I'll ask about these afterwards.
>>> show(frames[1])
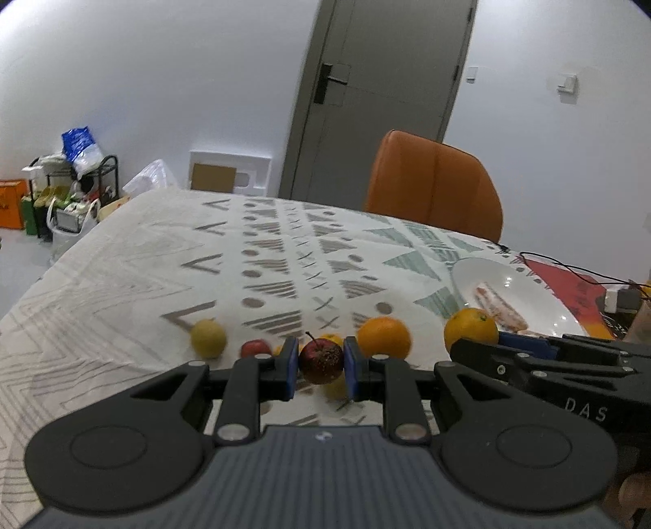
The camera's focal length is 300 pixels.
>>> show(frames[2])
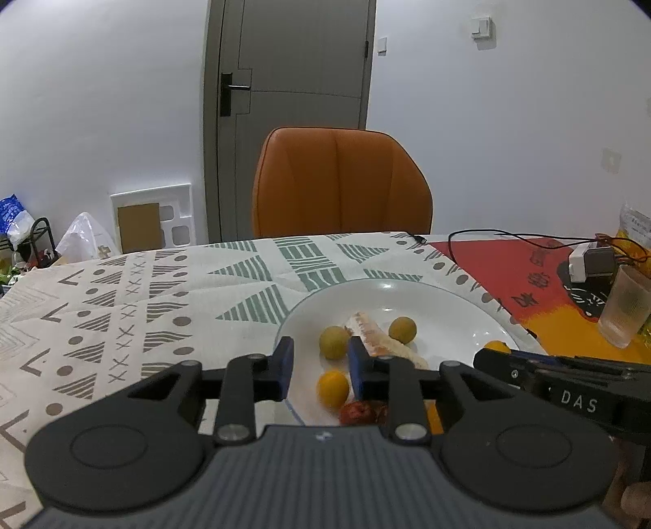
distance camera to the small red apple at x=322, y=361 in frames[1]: 13.2 cm
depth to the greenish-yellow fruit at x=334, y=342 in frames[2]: 23.7 cm
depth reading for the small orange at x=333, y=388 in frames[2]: 18.6 cm
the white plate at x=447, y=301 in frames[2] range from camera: 28.1 cm
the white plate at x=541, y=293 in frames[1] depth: 34.1 cm
